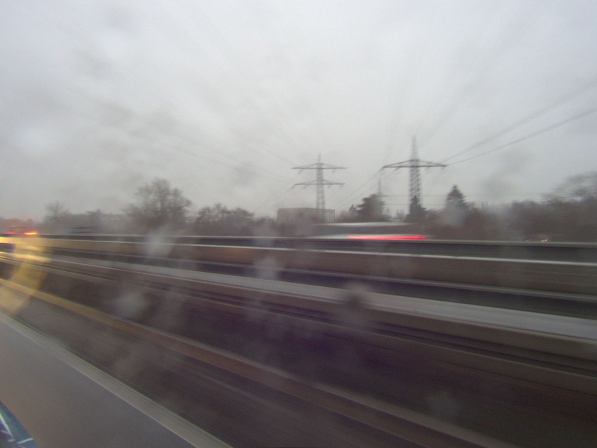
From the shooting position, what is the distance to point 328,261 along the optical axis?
3.50 meters

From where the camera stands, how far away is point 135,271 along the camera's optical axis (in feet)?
38.0

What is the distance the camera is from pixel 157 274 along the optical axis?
10775 mm

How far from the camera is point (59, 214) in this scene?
6214cm

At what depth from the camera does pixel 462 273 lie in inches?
109

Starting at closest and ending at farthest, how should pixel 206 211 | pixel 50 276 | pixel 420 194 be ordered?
1. pixel 420 194
2. pixel 50 276
3. pixel 206 211

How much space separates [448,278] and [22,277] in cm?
1039

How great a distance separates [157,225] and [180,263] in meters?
33.9

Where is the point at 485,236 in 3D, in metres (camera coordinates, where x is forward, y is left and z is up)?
(3.87, -1.92, -0.13)

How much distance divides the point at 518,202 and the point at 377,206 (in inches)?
58.3

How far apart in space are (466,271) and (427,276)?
0.33 meters

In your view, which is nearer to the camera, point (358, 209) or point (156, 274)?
point (358, 209)

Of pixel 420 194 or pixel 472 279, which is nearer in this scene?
pixel 472 279

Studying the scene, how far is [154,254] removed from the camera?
545cm

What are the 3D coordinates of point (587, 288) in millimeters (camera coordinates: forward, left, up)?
(2334, -1780, -385)

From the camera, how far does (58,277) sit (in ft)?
30.3

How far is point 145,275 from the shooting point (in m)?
10.4

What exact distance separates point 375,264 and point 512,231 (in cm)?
148

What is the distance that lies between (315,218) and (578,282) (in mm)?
3306

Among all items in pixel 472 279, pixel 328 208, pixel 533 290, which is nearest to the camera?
pixel 533 290

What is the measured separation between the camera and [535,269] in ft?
8.19

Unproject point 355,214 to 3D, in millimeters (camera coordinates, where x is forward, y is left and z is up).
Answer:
(4985, -754, 129)

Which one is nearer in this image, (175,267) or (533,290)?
(533,290)
